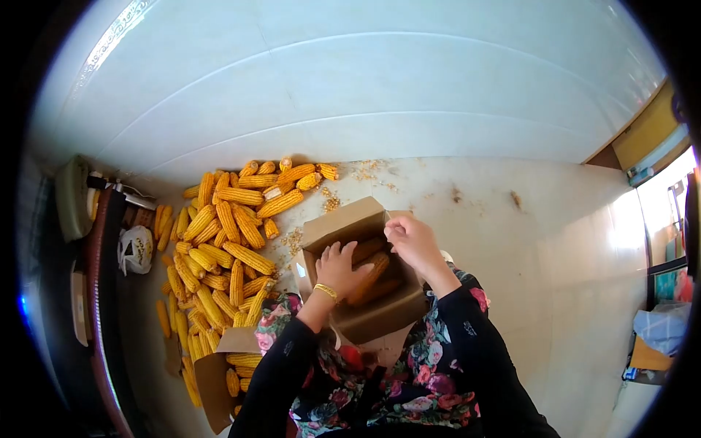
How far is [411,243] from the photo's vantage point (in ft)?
1.118

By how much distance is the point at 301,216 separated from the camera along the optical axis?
87.9 cm

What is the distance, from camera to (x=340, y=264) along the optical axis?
16.01 inches

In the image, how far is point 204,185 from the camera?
807 mm

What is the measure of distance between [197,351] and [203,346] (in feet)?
0.205

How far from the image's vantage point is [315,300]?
0.346 metres

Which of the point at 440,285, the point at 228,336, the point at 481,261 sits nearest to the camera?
the point at 440,285

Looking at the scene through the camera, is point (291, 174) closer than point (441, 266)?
No

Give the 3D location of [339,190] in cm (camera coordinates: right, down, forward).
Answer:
(-7.4, -14.2, 91.2)

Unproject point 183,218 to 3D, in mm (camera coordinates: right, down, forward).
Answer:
(-868, -34, 878)

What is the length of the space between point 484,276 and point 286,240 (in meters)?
0.808

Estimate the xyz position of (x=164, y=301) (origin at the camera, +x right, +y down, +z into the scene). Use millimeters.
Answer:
(-1019, 401, 809)

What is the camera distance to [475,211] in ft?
2.722

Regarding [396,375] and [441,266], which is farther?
[396,375]

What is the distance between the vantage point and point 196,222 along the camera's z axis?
754 mm

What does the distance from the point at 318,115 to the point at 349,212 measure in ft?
1.122

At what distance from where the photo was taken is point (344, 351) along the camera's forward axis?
2.307 ft

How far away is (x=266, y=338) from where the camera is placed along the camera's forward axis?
0.346 m

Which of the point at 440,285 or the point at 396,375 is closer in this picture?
the point at 440,285

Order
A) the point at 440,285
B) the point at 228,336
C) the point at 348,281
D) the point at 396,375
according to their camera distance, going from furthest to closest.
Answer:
the point at 228,336 → the point at 396,375 → the point at 348,281 → the point at 440,285

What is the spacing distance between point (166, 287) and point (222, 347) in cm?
60.9

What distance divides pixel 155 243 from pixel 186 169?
1.836 feet

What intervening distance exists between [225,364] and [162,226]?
0.887 m
